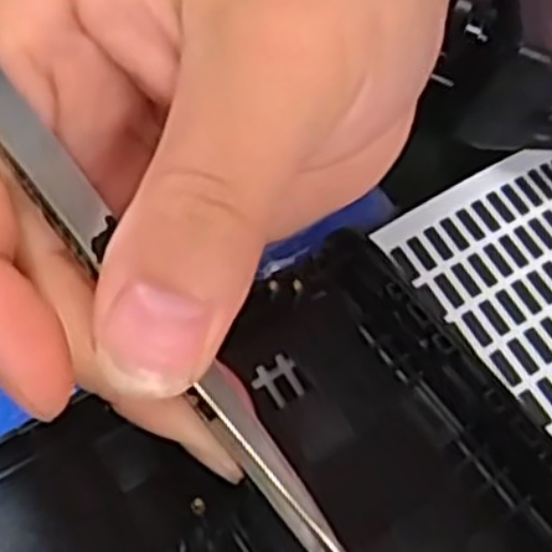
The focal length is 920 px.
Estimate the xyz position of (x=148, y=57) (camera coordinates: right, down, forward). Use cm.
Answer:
(-2.0, -3.3, 13.8)

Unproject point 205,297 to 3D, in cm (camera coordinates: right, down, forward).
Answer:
(-1.0, 0.3, 12.7)

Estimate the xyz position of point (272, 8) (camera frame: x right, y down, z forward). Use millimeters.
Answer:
(-1, -38, 130)

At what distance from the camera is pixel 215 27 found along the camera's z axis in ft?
0.423

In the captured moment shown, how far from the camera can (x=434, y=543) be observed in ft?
0.523

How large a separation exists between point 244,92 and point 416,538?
0.082 meters

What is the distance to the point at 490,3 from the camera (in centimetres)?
22.2

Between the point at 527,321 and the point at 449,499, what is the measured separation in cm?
7.4

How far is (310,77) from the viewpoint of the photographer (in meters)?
0.129

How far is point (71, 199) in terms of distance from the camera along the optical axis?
131mm

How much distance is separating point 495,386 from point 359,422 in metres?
0.025

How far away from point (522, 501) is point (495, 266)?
0.254 ft

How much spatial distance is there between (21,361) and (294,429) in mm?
63

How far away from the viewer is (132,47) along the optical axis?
0.137m

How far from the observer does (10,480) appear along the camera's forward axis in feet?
0.500

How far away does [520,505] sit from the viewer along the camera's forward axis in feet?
0.544

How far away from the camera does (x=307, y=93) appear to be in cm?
12.9
